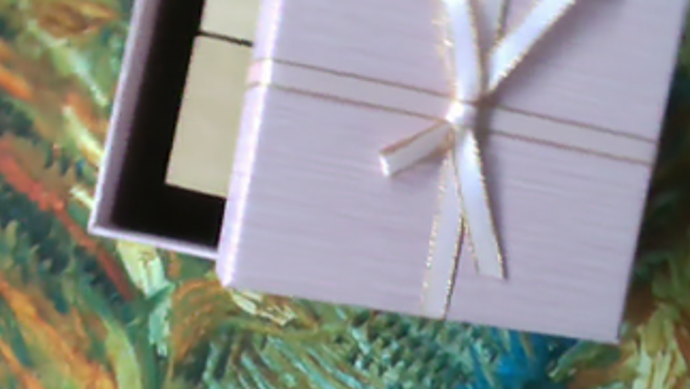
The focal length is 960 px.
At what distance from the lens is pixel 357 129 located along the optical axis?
0.332 metres

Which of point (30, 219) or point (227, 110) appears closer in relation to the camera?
point (227, 110)

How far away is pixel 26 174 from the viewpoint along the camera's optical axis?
0.439 m

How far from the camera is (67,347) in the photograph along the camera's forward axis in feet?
1.428

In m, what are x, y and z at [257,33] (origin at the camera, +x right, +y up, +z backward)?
(-0.031, 0.057, -0.345)

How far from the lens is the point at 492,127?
34.1 centimetres

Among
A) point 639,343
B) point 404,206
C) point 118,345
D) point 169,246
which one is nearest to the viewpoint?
point 404,206

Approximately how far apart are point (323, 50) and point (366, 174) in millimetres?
44

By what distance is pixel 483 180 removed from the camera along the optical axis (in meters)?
0.340

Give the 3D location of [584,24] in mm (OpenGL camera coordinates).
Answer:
(86, 61, -346)

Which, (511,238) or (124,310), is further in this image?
(124,310)

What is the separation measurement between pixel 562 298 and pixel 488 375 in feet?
0.253

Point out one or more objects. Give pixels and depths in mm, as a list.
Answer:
- casing (458, 95): 334 mm
- box (174, 73): 376 mm

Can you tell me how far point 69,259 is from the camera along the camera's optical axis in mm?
436

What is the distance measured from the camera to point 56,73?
0.438 m

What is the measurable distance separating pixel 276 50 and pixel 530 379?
7.25 inches

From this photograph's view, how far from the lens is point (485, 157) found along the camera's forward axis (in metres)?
0.342

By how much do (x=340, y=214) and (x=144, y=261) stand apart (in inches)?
5.28
